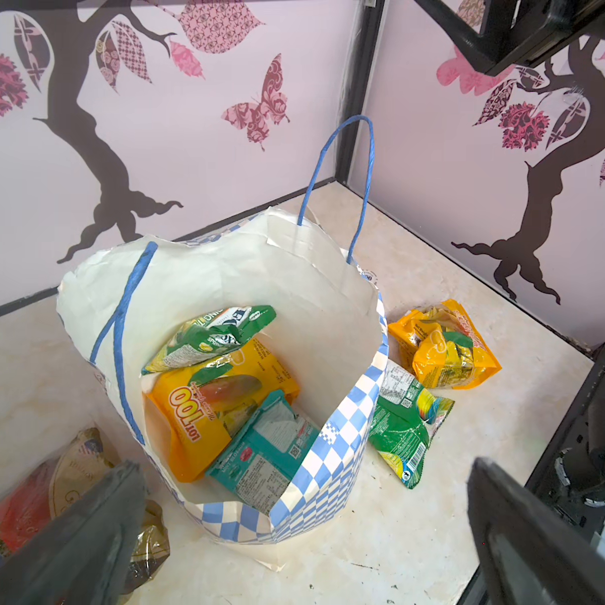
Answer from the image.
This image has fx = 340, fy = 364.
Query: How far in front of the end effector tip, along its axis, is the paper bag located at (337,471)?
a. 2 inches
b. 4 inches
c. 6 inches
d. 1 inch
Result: b
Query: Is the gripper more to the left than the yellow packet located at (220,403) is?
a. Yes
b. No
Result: b
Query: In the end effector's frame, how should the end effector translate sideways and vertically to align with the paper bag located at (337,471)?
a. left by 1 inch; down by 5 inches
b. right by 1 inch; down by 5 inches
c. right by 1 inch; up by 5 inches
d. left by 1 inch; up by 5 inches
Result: b
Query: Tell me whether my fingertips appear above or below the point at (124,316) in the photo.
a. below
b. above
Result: a
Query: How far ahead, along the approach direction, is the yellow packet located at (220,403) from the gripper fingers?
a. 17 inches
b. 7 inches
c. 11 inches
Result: c
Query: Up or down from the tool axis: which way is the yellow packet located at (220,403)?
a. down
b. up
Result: a
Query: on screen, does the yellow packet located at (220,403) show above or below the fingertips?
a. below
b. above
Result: b
